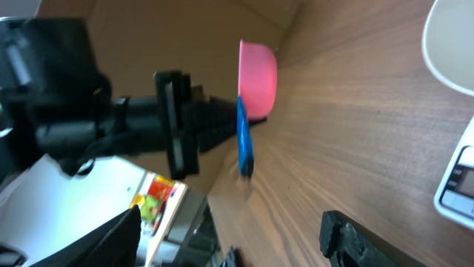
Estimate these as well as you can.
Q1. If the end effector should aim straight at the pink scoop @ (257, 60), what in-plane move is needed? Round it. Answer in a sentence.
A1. The end effector points straight at the pink scoop @ (257, 60) after shifting 2 cm to the right and 4 cm up.

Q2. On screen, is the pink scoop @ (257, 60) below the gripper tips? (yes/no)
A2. No.

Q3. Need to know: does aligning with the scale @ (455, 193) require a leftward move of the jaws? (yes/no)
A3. No.

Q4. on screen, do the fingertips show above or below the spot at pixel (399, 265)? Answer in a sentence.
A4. The fingertips appear above the spot at pixel (399, 265) in the 2D image.

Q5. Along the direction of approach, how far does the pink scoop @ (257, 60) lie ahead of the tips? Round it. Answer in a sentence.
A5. Counting only the direction the gripper points, the pink scoop @ (257, 60) is ahead of the jaw tips by 14 cm.

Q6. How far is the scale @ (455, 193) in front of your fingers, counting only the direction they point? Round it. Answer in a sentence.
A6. Looking down the gripper's axis, the fingertips are behind the scale @ (455, 193) by 9 cm.

